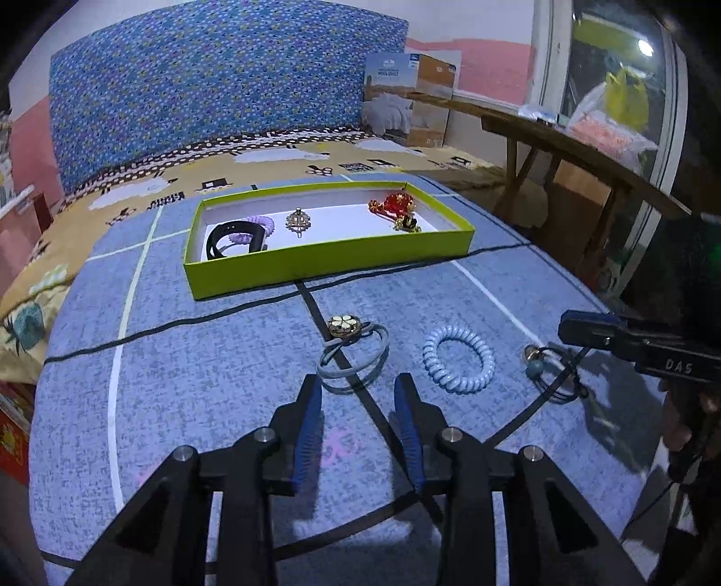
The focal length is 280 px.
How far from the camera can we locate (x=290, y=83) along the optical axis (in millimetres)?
1021

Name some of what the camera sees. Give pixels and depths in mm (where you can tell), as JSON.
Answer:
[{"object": "blue cloth", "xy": [203, 370], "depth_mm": 152}, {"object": "grey flower hair tie", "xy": [354, 352]}]

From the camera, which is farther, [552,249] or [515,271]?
[552,249]

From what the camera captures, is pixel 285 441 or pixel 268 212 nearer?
pixel 285 441

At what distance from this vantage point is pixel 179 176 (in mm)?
681

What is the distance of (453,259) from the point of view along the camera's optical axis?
27.5cm

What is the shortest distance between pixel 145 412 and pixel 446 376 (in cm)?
18.7

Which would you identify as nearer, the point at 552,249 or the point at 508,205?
the point at 508,205

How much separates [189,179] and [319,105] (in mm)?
934

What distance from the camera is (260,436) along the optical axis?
75 millimetres

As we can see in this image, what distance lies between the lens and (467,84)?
41.10 inches

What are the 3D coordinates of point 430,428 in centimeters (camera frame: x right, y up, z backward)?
(2.4, -3.8, -8.3)

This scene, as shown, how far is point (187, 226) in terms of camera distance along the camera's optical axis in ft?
0.96

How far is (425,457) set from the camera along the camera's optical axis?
0.07m

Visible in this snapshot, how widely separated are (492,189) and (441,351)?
0.83m

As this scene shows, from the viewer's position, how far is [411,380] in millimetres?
113

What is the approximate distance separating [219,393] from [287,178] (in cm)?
65.3

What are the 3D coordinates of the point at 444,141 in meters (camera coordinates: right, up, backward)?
(0.503, 0.958, -1.308)
